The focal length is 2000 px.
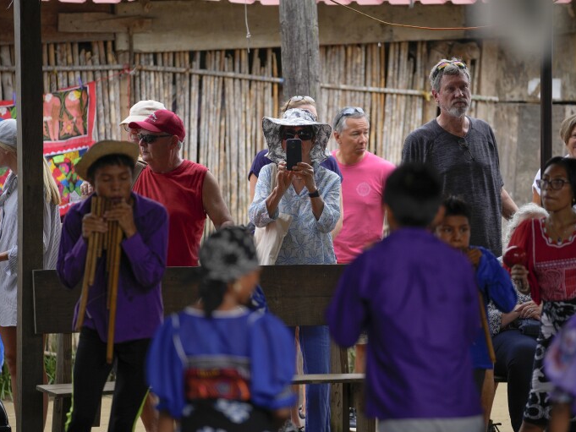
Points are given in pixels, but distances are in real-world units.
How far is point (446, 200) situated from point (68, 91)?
8.96m

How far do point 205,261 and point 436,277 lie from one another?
889mm

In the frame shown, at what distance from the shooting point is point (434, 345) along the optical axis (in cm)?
760

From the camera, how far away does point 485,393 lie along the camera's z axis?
36.7 ft

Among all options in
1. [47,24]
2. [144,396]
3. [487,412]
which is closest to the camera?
[144,396]

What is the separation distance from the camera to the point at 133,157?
9.79 m

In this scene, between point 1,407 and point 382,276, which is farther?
point 1,407

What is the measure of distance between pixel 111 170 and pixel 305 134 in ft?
9.92

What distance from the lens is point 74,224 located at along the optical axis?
984cm

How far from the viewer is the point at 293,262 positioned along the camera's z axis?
1265 centimetres

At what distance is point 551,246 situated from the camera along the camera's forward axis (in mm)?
10519

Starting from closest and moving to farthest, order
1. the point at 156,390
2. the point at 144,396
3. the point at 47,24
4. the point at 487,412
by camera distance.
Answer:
the point at 156,390, the point at 144,396, the point at 487,412, the point at 47,24

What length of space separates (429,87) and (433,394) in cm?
1274

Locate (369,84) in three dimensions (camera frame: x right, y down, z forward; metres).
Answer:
(0.81, -1.31, 19.84)

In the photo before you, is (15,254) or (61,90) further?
(61,90)

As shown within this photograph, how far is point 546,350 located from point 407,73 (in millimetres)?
9780

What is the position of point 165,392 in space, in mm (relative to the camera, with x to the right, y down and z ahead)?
(-465, 670, 7580)

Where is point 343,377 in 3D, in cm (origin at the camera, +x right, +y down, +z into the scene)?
(34, 97, 1201)

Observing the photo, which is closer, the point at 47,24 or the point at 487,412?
the point at 487,412

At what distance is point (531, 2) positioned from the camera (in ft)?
39.9

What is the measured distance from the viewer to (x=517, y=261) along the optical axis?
1054 centimetres

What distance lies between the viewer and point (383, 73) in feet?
65.6

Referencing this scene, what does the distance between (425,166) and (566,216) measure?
2666mm
